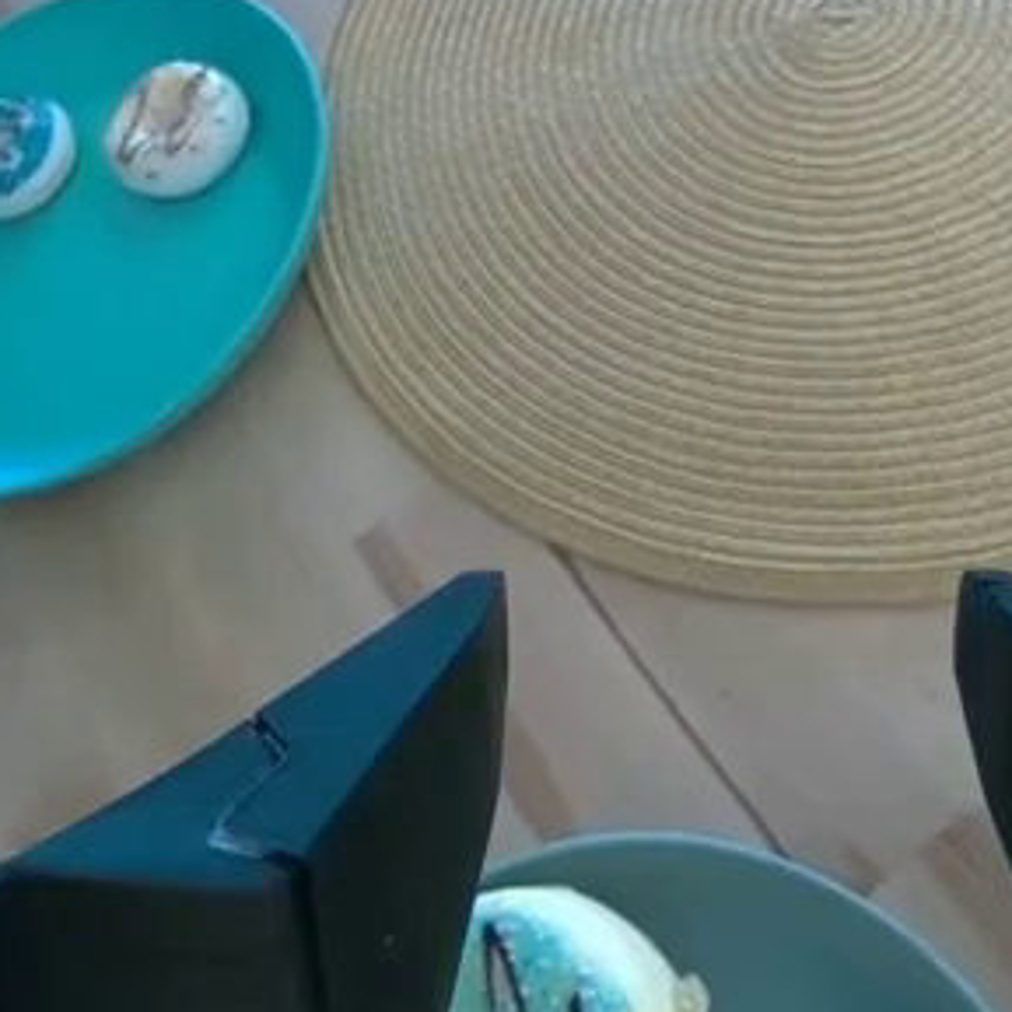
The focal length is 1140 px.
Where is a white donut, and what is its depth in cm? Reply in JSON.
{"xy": [176, 134], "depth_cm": 37.9}
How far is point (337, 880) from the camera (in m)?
0.06
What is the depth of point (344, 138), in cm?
38.4
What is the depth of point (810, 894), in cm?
23.8
